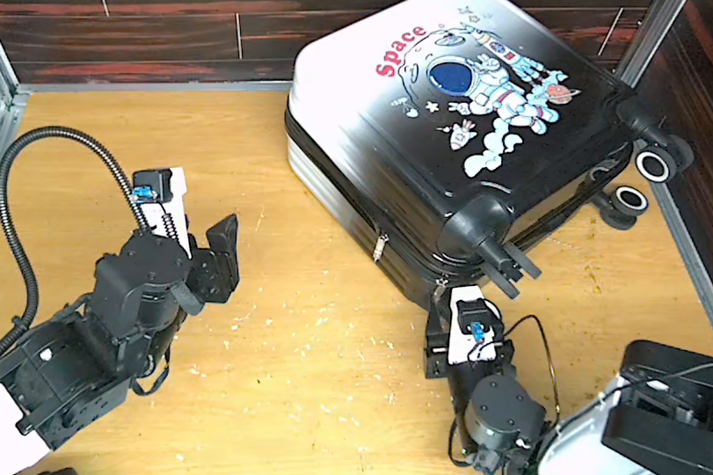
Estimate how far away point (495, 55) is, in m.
0.95
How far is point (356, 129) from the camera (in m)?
0.85
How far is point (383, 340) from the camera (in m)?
0.91
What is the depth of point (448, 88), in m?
0.90
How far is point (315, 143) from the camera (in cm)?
95.2
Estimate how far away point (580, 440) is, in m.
0.56
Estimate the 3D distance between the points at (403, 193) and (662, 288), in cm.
47.5
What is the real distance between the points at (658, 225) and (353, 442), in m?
0.60
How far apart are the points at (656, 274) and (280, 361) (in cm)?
58.8
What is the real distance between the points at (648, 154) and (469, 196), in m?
0.30
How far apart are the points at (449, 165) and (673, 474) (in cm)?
42.2
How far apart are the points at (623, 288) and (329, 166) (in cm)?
48.5
